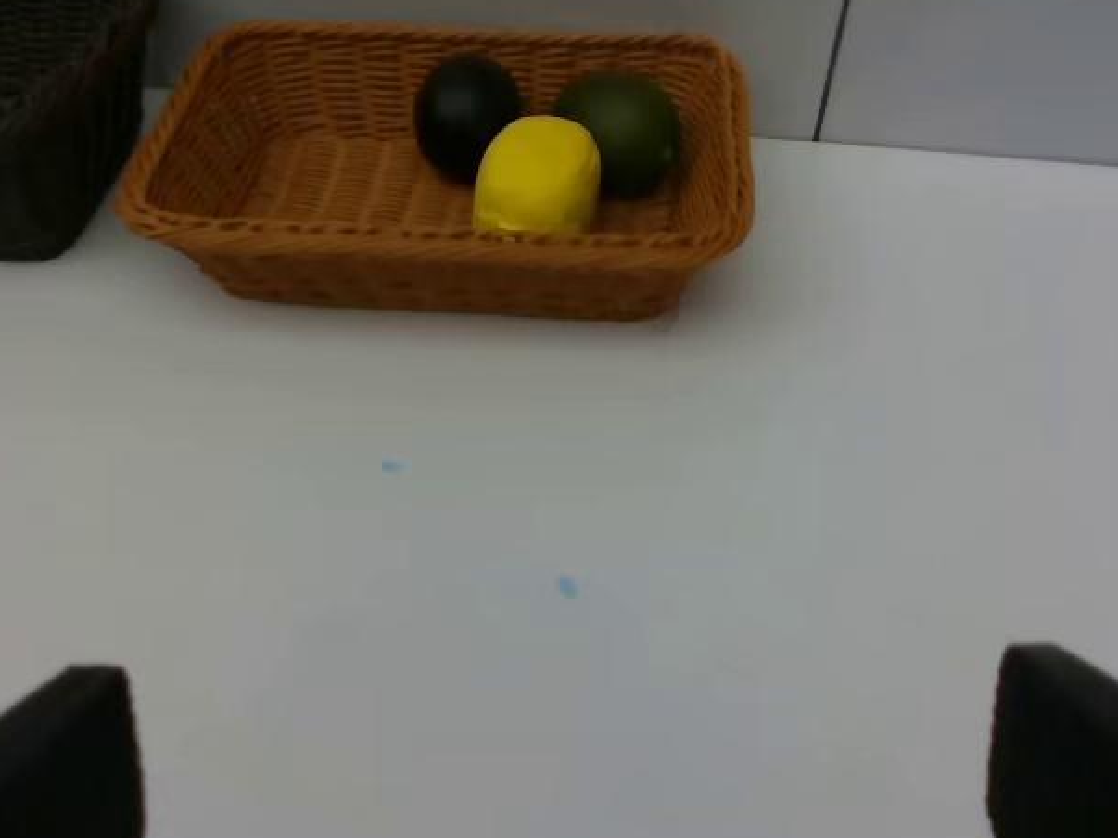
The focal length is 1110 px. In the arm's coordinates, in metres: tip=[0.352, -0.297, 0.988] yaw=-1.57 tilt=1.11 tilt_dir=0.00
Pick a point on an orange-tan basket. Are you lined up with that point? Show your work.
Orange-tan basket: at (438, 277)
Spot straight below the gripper: below the image
Offset right in the image ≈ -0.045 m
Offset up in the image ≈ 0.337 m
Image right, in the arm's axes = (cos(yaw), sin(yaw)) = (cos(-1.57), sin(-1.57)) = (0.001, -1.000)
Image up, in the arm's axes = (-sin(yaw), cos(yaw)) = (1.000, 0.001)
Move = offset right * image right + offset up * image up = -0.045 * (0.001, -1.000) + 0.337 * (1.000, 0.001) = (0.337, 0.045) m
New position = tip + move = (0.352, -0.297) + (0.337, 0.045) = (0.689, -0.252) m
Length of the move = sqrt(0.337^2 + 0.045^2) = 0.340 m
Lined up (within 0.02 m)? 0.340 >= 0.02, so no
